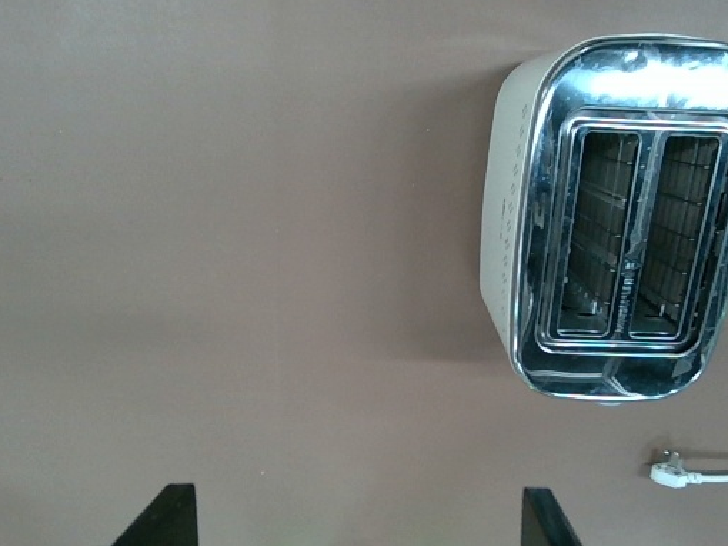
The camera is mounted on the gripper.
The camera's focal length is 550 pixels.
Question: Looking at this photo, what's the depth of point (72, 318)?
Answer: 0.594 m

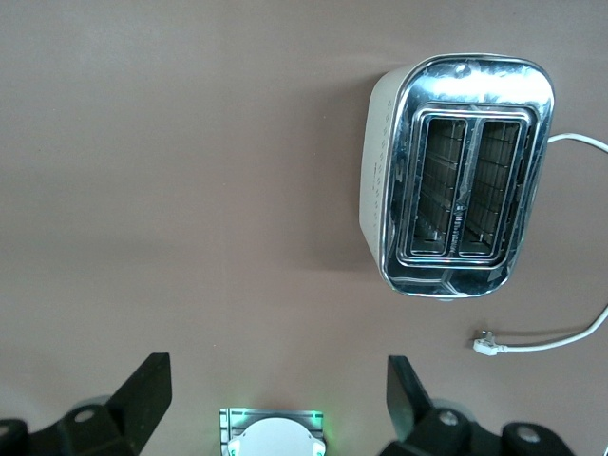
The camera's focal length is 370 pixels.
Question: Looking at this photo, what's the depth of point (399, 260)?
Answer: 0.393 m

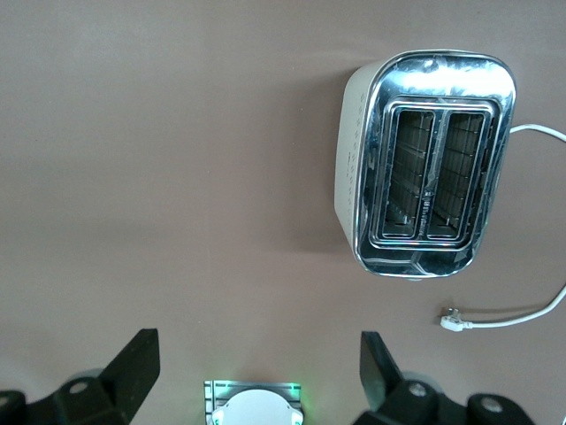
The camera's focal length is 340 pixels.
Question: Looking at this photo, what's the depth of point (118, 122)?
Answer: 0.517 m

